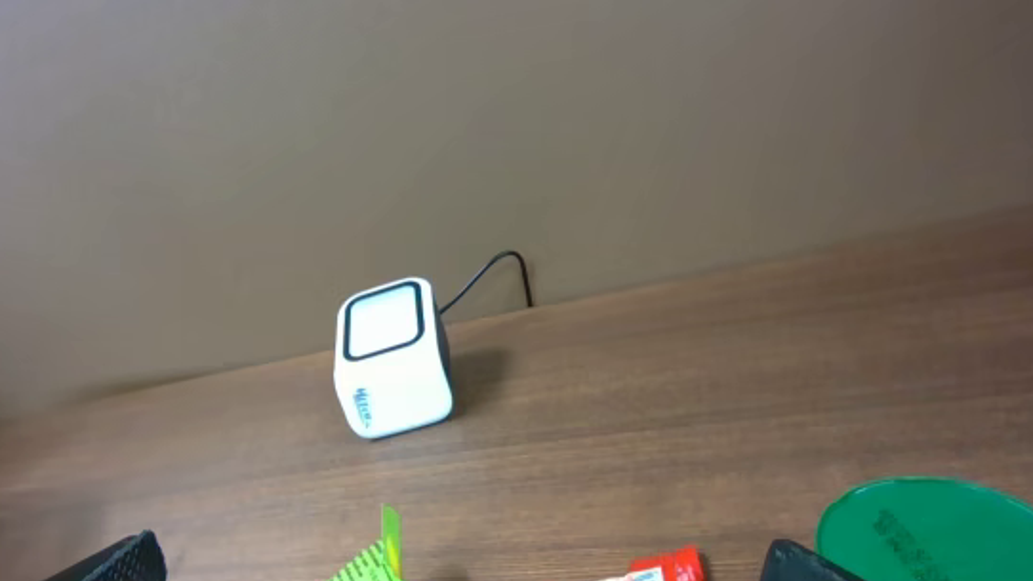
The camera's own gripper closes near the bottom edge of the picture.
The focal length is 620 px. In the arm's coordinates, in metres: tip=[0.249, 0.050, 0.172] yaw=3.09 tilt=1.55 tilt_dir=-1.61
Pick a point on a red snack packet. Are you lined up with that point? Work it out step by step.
Red snack packet: pixel (681, 564)
Going straight down, the gripper lands: below the picture
Error right in the picture: about 0.052 m
Error up in the picture: about 0.152 m
Picture right, in the arm's axes = (cos(yaw), sin(yaw)) = (cos(3.09), sin(3.09)) = (-0.999, 0.052)
Picture up, in the arm's axes = (-sin(yaw), cos(yaw)) = (-0.052, -0.999)
Move = error right * picture right + error up * picture up = 0.052 * (-0.999, 0.052) + 0.152 * (-0.052, -0.999) = (-0.060, -0.149) m
Target = tip + move = (0.249, 0.050) + (-0.060, -0.149) = (0.189, -0.099) m
Distance to move = sqrt((-0.060)^2 + (-0.149)^2) = 0.161 m
Lined up (within 0.02 m)? 0.161 >= 0.02, so no
